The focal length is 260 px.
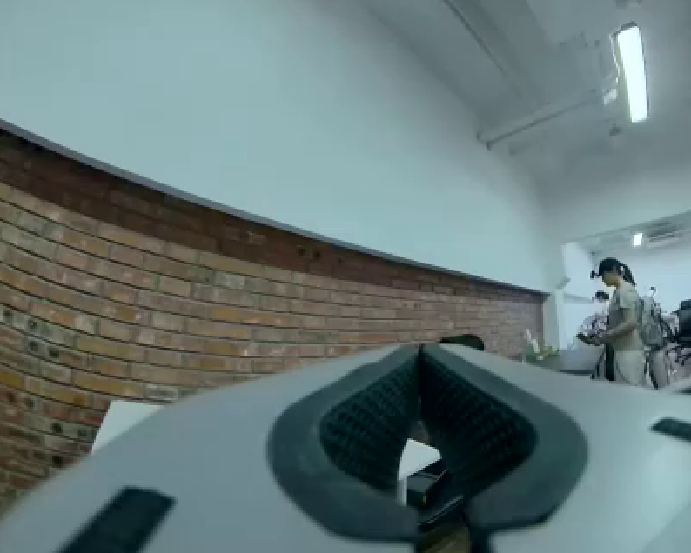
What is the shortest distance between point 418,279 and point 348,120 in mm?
953

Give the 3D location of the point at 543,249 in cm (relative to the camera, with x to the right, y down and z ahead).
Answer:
(240.8, -24.1, 262.9)

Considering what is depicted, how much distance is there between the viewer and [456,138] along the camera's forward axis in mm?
1698

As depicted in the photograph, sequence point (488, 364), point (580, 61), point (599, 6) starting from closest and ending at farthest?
1. point (488, 364)
2. point (599, 6)
3. point (580, 61)

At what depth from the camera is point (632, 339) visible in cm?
148.1

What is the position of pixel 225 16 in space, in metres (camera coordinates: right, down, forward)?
(-0.591, -1.028, 0.770)

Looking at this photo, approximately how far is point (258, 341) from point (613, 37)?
2631 mm

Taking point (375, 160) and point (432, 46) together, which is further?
point (432, 46)

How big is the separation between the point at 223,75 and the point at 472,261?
5.595ft

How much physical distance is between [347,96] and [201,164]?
787mm

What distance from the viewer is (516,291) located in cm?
229.3

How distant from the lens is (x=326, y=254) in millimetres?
1192

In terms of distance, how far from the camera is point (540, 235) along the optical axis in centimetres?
260.5

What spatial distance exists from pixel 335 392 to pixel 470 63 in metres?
2.442

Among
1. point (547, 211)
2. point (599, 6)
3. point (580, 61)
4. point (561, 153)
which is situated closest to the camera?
point (599, 6)

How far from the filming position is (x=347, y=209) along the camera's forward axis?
1099mm

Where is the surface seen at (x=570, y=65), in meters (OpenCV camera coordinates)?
(1.858, -1.776, 1.227)

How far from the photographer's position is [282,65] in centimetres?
93.1

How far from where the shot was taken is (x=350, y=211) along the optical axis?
1.111 meters

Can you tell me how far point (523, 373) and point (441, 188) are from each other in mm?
1629

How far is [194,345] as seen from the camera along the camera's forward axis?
34.86 inches

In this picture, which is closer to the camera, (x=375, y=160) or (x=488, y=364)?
(x=488, y=364)
